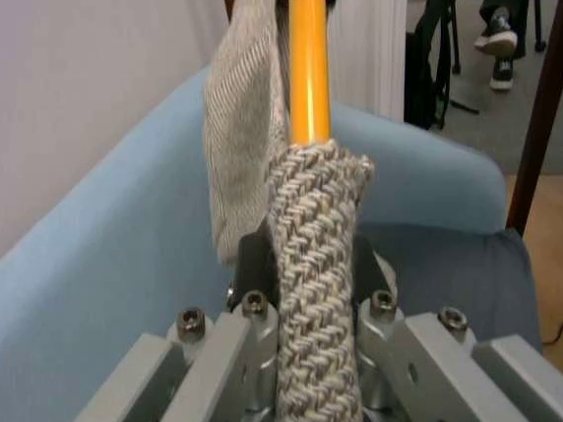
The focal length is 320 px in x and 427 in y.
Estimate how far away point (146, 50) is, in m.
0.717
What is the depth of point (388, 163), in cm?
69.3
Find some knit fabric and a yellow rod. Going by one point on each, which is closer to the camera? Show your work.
Knit fabric: at (311, 303), depth ≈ 10.1 cm
Yellow rod: at (302, 23), depth ≈ 12.7 cm
Comparison: 10.1 < 12.7
Closer to the camera: knit fabric
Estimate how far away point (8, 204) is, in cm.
50.2
